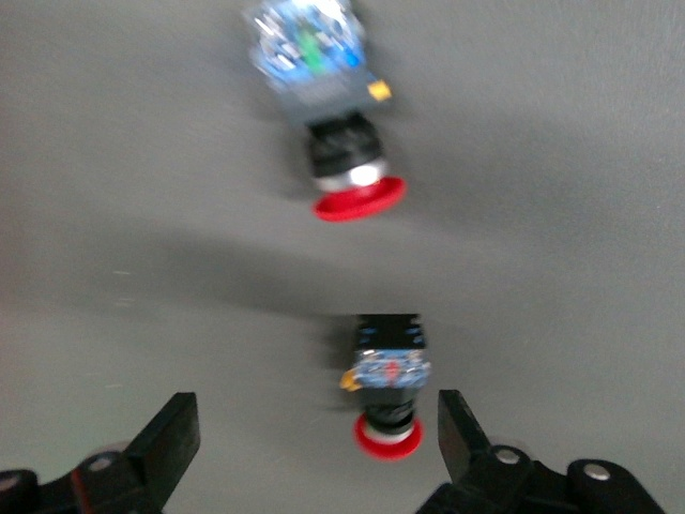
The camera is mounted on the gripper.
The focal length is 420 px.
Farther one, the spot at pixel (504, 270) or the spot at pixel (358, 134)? spot at pixel (504, 270)
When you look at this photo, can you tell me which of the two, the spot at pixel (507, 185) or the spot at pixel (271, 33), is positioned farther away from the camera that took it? spot at pixel (507, 185)
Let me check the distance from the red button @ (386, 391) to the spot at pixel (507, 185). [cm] 11.3
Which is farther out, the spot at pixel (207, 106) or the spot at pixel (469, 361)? spot at pixel (469, 361)
